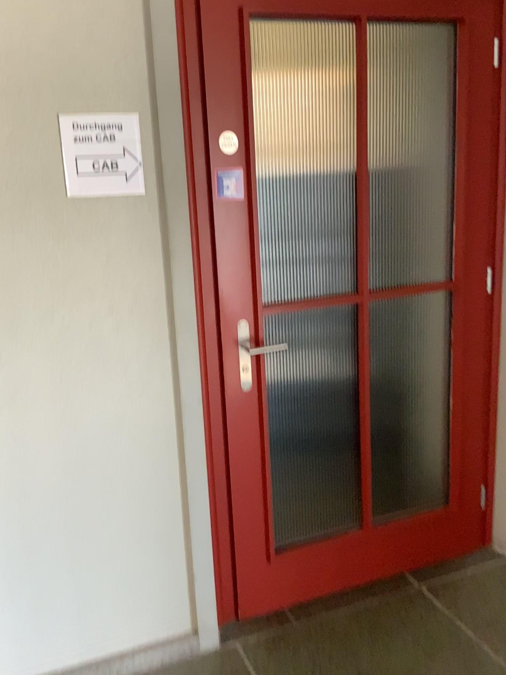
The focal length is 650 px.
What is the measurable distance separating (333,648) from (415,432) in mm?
939

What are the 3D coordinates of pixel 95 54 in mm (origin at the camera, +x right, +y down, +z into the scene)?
(-417, -750, 1692)

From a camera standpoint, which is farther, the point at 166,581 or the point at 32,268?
the point at 166,581

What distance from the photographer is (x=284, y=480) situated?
2285mm

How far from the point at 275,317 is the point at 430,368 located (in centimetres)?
92

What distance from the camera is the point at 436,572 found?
8.27 feet

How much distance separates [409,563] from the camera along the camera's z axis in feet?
8.32

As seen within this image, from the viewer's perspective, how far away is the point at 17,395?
5.94 ft

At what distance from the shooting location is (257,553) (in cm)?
228

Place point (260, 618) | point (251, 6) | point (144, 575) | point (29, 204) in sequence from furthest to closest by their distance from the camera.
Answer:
point (260, 618), point (144, 575), point (251, 6), point (29, 204)

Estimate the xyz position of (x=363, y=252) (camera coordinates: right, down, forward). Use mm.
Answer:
(377, -289, 2205)

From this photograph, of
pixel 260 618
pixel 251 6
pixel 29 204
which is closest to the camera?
pixel 29 204

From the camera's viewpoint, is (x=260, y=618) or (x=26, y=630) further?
(x=260, y=618)

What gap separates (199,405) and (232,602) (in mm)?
753

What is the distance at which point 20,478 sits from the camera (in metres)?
1.87

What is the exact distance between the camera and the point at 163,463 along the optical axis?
2025 mm

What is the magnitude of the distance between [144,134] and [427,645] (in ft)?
5.98

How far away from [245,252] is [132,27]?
711 mm

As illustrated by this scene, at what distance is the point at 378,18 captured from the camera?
203 cm

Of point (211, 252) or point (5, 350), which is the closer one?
point (5, 350)

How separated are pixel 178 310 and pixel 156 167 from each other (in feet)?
1.39

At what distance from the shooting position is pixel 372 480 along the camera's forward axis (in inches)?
94.5

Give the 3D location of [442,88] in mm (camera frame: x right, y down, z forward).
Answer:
(667, -874, 2256)
